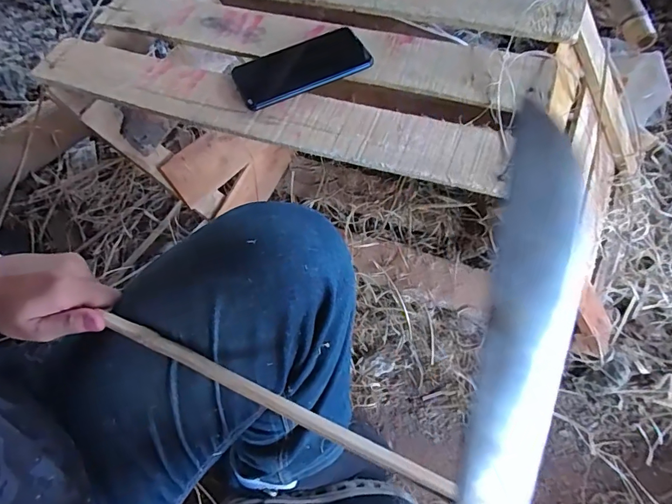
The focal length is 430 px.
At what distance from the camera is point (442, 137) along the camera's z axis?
45.2cm

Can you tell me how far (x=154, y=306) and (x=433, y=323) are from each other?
471mm

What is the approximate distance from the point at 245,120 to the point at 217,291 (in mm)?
256

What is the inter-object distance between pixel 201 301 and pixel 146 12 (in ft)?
1.626

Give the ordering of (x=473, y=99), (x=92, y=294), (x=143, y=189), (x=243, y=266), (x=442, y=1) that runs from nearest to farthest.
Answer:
(x=243, y=266)
(x=92, y=294)
(x=473, y=99)
(x=442, y=1)
(x=143, y=189)

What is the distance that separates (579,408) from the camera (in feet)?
2.214

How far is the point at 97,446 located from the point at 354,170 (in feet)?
1.922

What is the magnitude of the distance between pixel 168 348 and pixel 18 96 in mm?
942

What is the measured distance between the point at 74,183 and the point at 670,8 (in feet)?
4.505

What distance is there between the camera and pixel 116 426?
33.7 centimetres

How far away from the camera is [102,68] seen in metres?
0.525

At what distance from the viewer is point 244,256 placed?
0.284 meters

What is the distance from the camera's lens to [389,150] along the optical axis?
0.448 m

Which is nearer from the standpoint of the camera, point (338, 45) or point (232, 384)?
point (232, 384)

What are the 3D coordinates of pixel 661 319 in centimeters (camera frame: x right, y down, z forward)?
(48.7, 10.1, 67.5)

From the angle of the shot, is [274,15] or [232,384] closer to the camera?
[232,384]

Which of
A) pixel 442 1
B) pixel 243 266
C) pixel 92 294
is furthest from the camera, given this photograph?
pixel 442 1

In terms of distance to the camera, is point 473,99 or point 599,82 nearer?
point 473,99

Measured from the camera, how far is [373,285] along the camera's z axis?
0.703 metres

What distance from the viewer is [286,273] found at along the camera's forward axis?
28.4cm

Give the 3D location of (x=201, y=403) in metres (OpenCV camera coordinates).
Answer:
(-0.101, 0.114, 0.318)

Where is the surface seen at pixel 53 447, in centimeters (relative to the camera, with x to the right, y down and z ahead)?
(-21.8, 15.1, 32.0)

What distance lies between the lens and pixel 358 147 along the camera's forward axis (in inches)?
17.78
